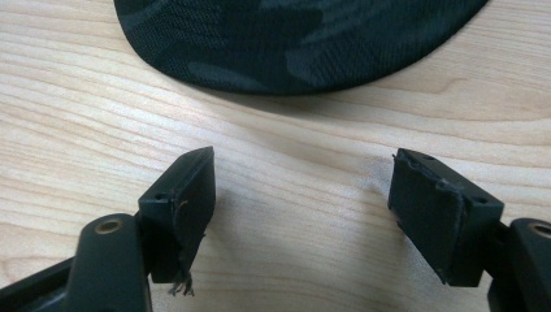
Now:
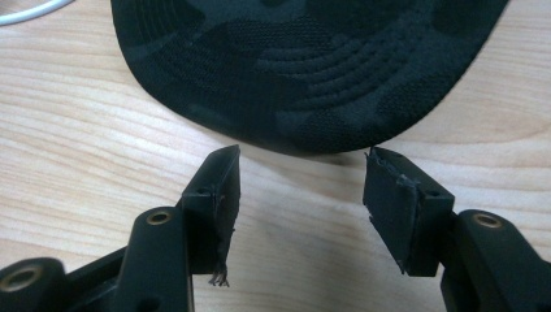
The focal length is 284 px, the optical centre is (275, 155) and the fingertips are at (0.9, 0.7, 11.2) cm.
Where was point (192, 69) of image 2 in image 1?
[192, 26]
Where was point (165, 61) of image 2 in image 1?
[163, 24]
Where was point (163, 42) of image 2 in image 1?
[160, 3]
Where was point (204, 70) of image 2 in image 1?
[204, 24]
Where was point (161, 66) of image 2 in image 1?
[159, 30]
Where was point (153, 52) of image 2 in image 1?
[151, 17]
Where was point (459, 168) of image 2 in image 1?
[487, 145]
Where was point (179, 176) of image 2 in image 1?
[183, 149]
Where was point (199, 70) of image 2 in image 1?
[199, 26]
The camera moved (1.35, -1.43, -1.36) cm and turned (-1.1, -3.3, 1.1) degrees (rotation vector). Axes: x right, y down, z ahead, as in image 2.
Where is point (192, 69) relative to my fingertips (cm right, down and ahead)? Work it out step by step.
Same point in image 1: (192, 26)
Lens distortion: small
Corrected for the turn = (192, 26) rotated by (1.1, 3.3, -1.1) degrees = (206, 23)
Disparity in y = 23 - 69 = -46 px
Pixels from centre = 23 - 155 = -132 px
Depth = (focal length × move down - pixels from centre × move ahead) / disparity = (284 × (-1.43) - (-132) × (-1.36)) / (-46) = (-406.12 - 179.52) / (-46) = -585.64 / (-46) = 12.7 cm
Right of the camera = (x - centre x) × depth / focal length = (192 - 275) × 12.7 / 284 = -3.7 cm
Down from the camera = (y - centre y) × depth / focal length = (69 - 155) × 12.7 / 284 = -3.8 cm
From the fingertips = (right, down, depth) - fingertips = (-3.7, -3.8, 12.7) - (0.9, 0.7, 11.2) = (-4.6, -4.5, 1.5) cm
Between the fingers? no
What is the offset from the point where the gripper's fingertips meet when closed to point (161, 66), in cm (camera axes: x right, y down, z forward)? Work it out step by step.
Same point in image 1: (159, 30)
Lens distortion: small
Corrected for the turn = (159, 30) rotated by (1.1, 3.3, -1.1) degrees = (174, 28)
Disparity in y = 28 - 66 = -38 px
Pixels from centre = 28 - 155 = -127 px
Depth = (focal length × move down - pixels from centre × move ahead) / disparity = (284 × (-1.43) - (-127) × (-1.36)) / (-38) = (-406.12 - 172.72) / (-38) = -578.84 / (-38) = 15.2 cm
Right of the camera = (x - centre x) × depth / focal length = (161 - 275) × 15.2 / 284 = -6.1 cm
Down from the camera = (y - centre y) × depth / focal length = (66 - 155) × 15.2 / 284 = -4.8 cm
From the fingertips = (right, down, depth) - fingertips = (-6.1, -4.8, 15.2) - (0.9, 0.7, 11.2) = (-7.0, -5.5, 4.0) cm
Between the fingers? no
